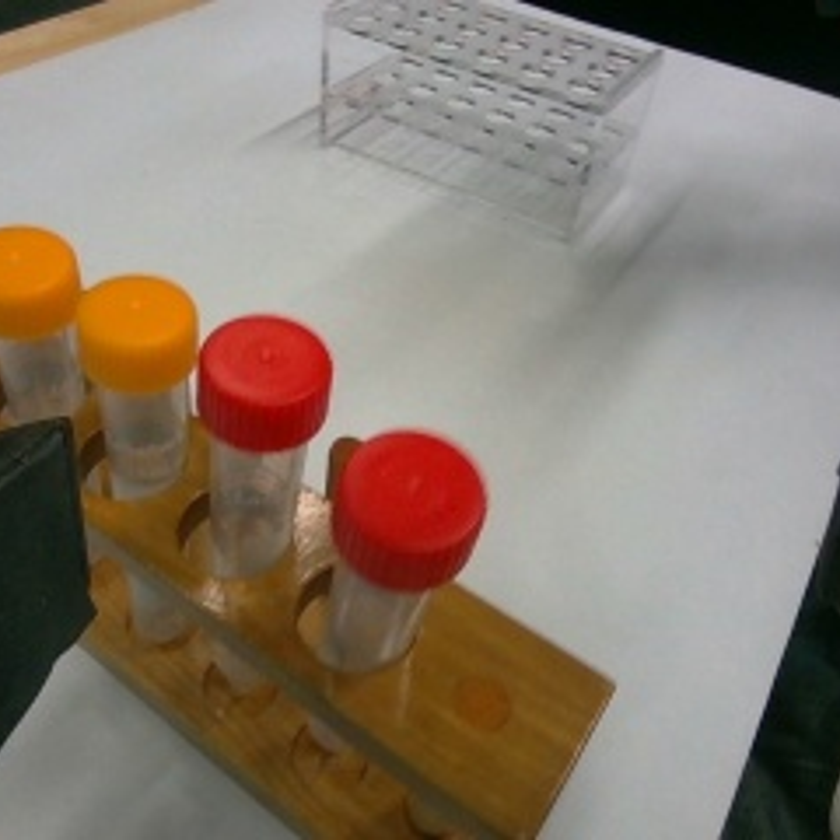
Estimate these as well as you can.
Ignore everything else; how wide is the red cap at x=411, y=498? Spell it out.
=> Twenty millimetres.
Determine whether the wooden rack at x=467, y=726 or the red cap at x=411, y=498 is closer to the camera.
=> The red cap.
